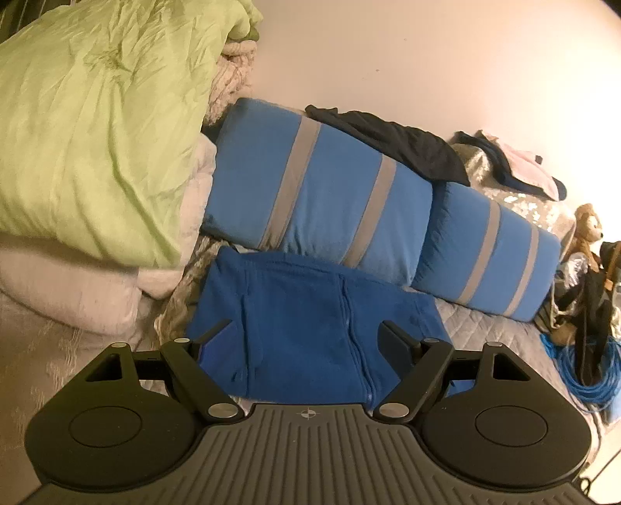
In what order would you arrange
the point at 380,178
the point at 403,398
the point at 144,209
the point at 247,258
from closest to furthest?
1. the point at 403,398
2. the point at 144,209
3. the point at 247,258
4. the point at 380,178

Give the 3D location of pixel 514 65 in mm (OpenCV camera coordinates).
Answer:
(769, -748, 693)

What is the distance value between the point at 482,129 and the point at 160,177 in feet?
3.512

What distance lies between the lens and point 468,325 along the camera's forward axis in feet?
2.332

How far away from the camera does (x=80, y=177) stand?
0.594 ft

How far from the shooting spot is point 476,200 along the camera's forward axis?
699 millimetres

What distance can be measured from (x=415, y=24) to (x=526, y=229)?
0.779 metres

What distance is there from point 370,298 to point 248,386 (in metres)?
0.323

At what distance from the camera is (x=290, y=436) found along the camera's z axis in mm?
52

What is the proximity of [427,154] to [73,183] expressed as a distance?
76.8cm

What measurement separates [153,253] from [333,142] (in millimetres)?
468

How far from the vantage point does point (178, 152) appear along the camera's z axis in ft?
0.897

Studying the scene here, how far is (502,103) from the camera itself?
788 mm

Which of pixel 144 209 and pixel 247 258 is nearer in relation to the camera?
pixel 144 209

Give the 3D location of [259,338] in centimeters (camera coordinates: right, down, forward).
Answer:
(-7.5, 11.0, 39.1)

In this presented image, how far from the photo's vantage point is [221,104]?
53.6cm

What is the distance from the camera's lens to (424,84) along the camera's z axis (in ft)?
2.612

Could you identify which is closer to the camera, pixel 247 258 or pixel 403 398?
pixel 403 398

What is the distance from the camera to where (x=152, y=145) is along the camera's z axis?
24.0 centimetres

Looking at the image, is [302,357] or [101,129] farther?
[302,357]

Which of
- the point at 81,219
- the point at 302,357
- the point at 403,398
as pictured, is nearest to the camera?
the point at 403,398

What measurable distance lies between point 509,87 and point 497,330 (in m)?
0.892

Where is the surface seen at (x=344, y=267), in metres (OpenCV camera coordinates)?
(0.067, 0.015, 0.613)
